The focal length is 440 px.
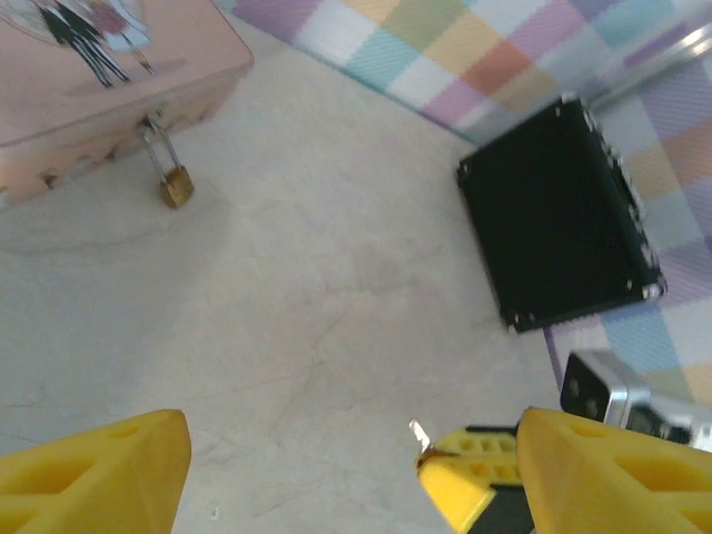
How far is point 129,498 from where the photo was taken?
69 millimetres

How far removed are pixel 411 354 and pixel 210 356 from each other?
247 millimetres

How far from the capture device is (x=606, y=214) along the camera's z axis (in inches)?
21.83

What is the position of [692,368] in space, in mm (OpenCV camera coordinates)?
(505, 148, 637)

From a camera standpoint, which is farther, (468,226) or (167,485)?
(468,226)

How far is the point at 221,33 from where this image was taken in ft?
1.26

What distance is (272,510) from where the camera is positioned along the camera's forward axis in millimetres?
353

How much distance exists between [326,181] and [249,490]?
1.123ft

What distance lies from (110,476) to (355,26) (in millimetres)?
635

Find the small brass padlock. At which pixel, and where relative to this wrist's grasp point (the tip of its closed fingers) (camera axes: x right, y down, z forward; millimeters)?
(172, 184), offset (-153, -108, 282)

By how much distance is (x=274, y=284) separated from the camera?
1.418 ft

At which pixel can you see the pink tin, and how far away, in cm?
(101, 83), 29.5 cm

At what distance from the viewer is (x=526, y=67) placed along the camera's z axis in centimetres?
70.3

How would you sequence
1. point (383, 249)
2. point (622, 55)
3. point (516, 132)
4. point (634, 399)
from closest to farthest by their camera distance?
point (634, 399) → point (383, 249) → point (516, 132) → point (622, 55)

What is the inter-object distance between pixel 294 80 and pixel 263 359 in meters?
0.36

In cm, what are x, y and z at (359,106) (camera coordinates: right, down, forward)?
(1.5, -23.6, 63.4)

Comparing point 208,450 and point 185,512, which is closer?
point 185,512

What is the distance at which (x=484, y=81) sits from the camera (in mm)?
721

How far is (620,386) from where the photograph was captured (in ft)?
0.72
